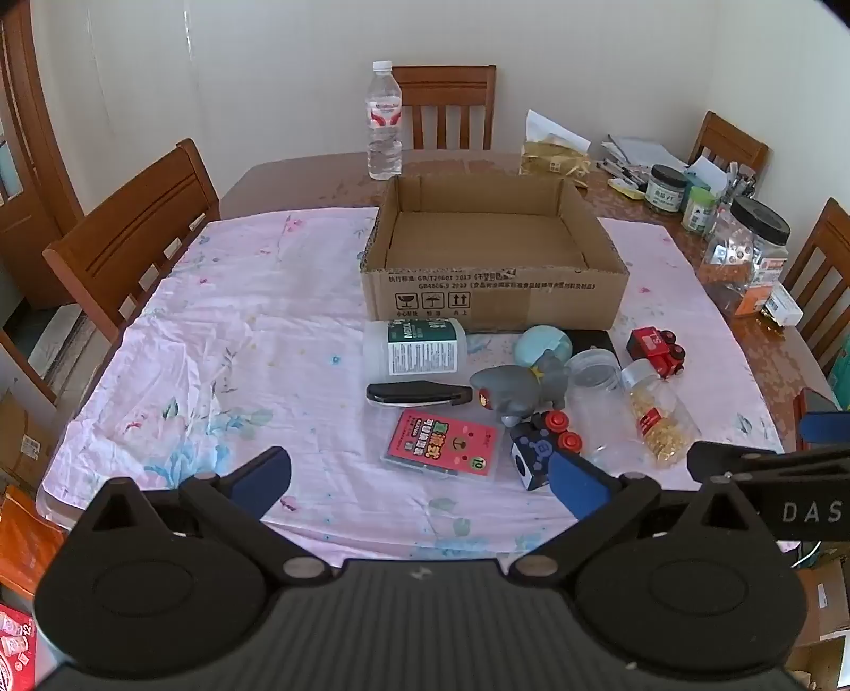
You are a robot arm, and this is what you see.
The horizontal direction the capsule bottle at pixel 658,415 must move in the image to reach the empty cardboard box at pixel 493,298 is left.
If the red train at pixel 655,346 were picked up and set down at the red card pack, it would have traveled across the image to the left.
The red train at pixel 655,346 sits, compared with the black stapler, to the right in the photo.
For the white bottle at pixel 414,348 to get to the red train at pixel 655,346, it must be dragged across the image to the right.
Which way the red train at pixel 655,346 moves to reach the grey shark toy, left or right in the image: left.
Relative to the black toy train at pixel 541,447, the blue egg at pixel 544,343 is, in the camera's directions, 25 mm right, 78 mm up and 77 mm forward.
